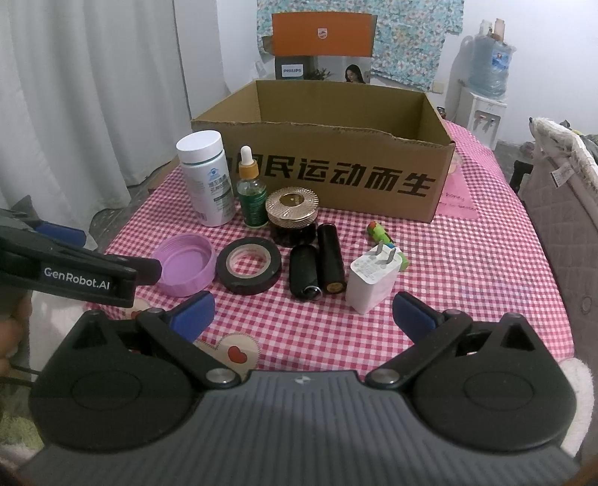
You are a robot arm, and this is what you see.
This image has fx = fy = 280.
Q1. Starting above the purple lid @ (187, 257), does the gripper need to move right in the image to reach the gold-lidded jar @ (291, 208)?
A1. yes

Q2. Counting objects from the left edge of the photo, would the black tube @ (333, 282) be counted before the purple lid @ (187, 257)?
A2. no

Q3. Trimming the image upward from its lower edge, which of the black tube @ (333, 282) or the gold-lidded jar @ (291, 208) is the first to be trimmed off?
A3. the black tube

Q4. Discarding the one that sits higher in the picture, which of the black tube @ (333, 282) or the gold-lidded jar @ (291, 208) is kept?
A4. the black tube

